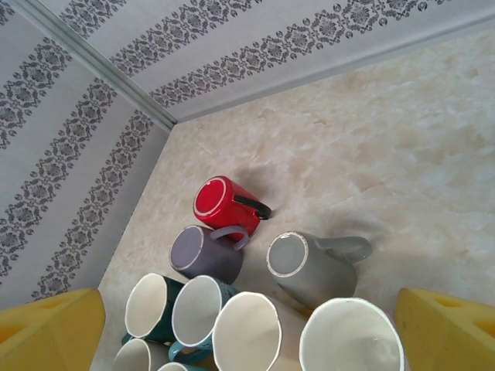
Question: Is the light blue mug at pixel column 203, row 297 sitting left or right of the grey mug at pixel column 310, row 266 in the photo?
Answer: left

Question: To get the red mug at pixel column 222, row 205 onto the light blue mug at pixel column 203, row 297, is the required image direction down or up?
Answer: down

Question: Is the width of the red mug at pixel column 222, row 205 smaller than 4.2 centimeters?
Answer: nope

